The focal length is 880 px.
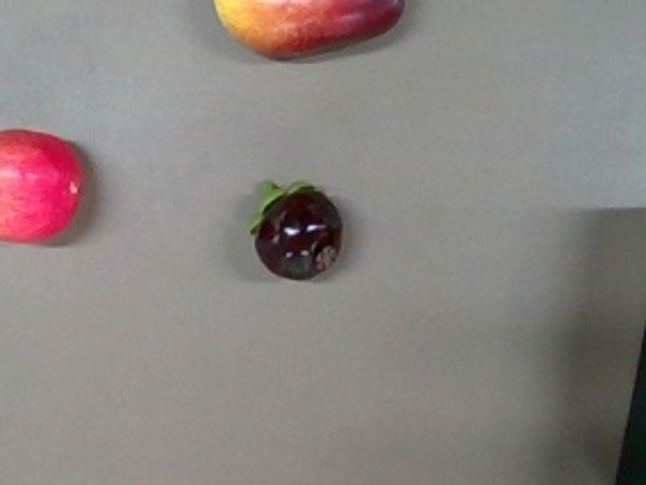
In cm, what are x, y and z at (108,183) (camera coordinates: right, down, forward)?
(-15.3, -4.1, 62.1)

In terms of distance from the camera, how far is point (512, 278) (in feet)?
2.101

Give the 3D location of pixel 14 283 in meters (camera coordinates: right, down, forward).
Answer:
(-0.223, 0.030, 0.622)

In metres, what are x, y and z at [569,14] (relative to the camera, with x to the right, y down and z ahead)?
(0.165, -0.152, 0.633)

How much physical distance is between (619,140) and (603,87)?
0.123 feet

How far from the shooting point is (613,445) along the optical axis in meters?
0.652

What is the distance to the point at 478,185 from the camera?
63.5 cm

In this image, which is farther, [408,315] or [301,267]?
[408,315]

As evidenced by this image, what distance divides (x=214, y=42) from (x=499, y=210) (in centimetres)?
23.0

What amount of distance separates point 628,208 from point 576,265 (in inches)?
2.06

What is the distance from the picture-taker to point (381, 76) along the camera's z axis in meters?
0.628

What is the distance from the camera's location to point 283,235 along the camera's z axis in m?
0.577

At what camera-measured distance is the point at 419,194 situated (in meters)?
0.633

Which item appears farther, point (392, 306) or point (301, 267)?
point (392, 306)

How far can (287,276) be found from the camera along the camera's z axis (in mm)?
590

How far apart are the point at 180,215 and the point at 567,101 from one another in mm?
278

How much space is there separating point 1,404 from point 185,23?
0.304 metres

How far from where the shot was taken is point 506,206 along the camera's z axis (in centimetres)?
63.7

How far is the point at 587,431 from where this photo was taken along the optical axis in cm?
65.0

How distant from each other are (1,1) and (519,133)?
370 millimetres

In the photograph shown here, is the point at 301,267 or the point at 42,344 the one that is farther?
the point at 42,344
